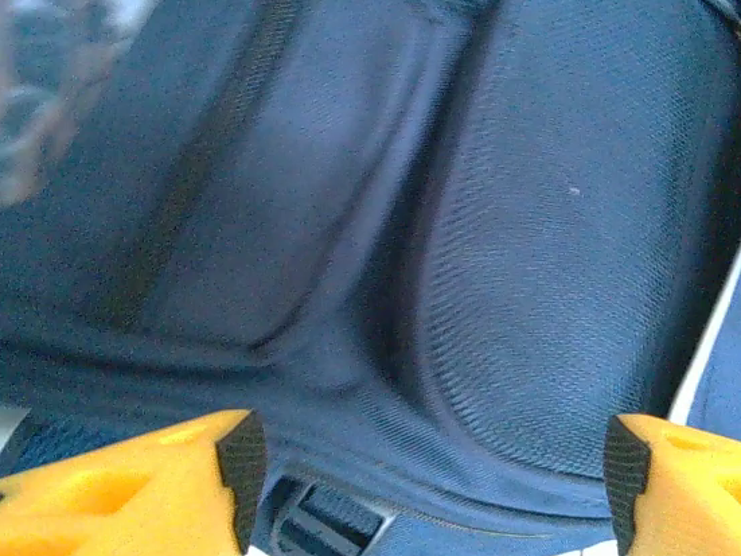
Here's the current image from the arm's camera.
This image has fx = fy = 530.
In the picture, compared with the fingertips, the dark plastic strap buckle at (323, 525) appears lower.
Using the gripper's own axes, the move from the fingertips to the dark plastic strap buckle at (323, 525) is 34 mm to the left, 81 mm down and 41 mm forward.
